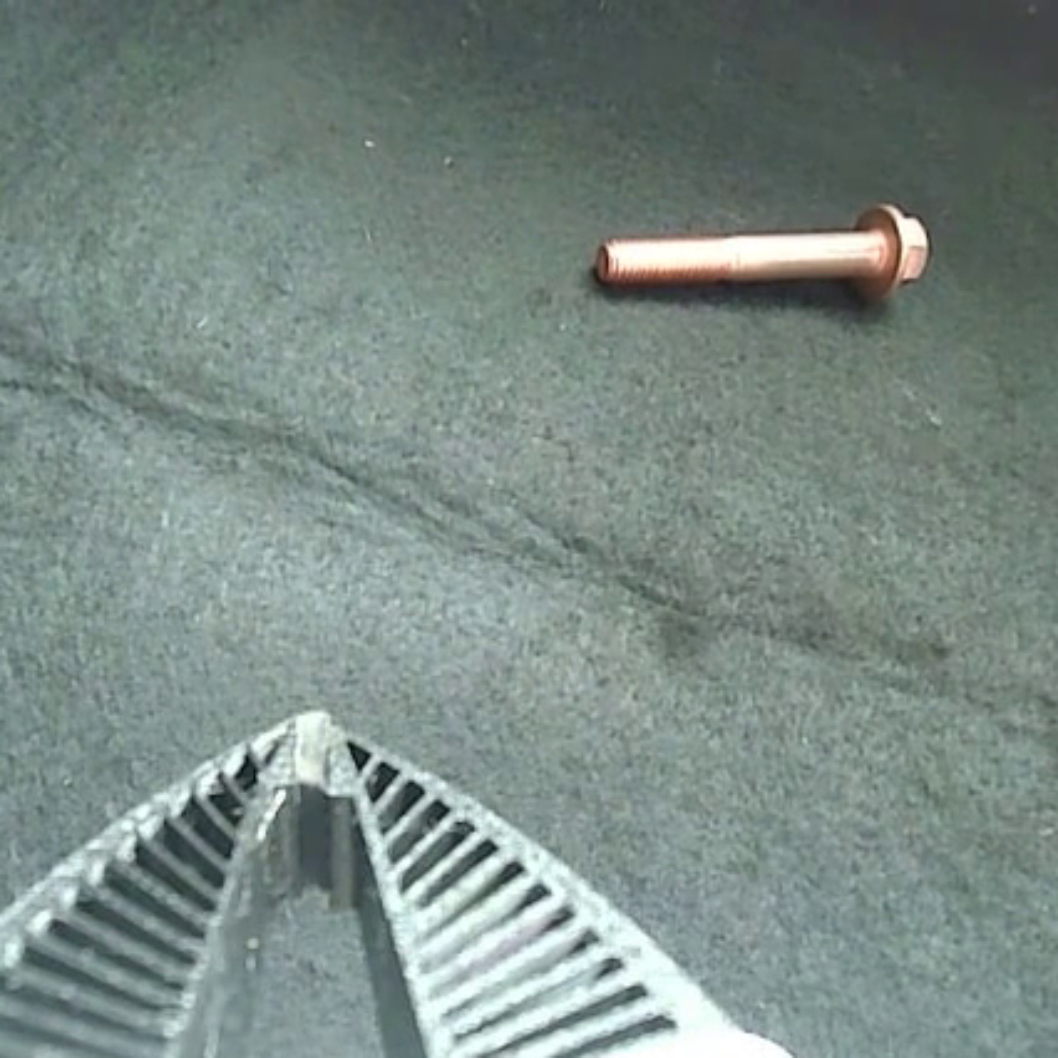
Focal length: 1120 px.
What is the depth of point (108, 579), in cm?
18.0
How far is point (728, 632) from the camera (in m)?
0.206
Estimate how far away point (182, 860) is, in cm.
10.6
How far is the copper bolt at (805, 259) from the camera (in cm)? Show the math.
Real size ~ 6.8 cm
Edge pixels: (609, 285), (929, 244)
Apparent size = sqrt((929 - 609)**2 + (285 - 244)**2) = 323 px
Distance = focal length * real size / apparent size = 1120 * 6.8 / 323 = 23.6 cm
